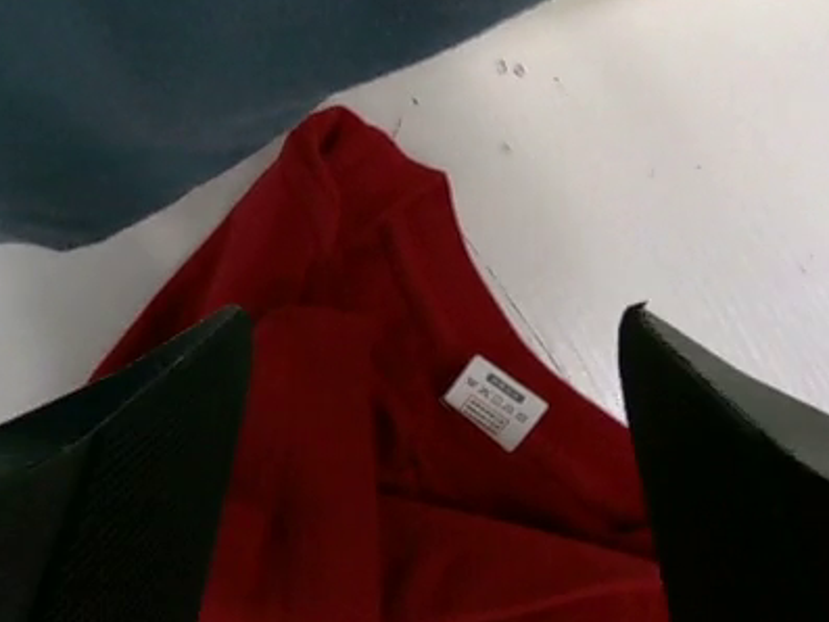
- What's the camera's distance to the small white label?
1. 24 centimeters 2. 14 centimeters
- 1
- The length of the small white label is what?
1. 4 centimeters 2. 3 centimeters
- 2
